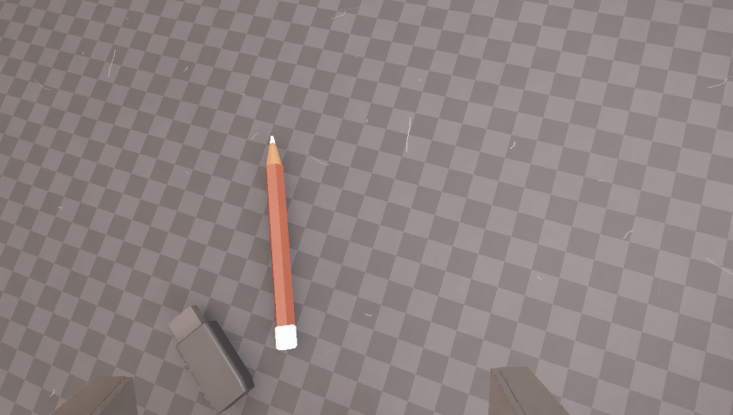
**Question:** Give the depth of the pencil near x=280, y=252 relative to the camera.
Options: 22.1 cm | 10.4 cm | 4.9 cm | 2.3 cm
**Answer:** 22.1 cm

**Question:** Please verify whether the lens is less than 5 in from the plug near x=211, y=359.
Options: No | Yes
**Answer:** No

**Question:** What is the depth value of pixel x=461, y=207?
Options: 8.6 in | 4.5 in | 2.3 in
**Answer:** 8.6 in

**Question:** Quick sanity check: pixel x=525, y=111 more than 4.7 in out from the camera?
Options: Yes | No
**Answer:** Yes

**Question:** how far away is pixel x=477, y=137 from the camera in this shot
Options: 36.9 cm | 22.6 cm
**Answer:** 22.6 cm

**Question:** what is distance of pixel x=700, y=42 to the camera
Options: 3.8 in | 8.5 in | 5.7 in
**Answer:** 8.5 in

